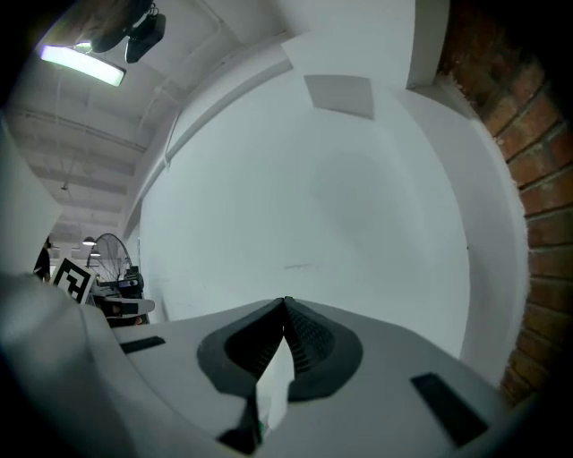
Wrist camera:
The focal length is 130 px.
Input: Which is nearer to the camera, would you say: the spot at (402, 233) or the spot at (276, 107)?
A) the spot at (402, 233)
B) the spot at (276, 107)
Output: A
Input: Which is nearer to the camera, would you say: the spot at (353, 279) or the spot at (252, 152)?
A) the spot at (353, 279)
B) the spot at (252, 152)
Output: A
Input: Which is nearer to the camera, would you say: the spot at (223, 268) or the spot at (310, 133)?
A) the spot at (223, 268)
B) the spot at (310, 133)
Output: B
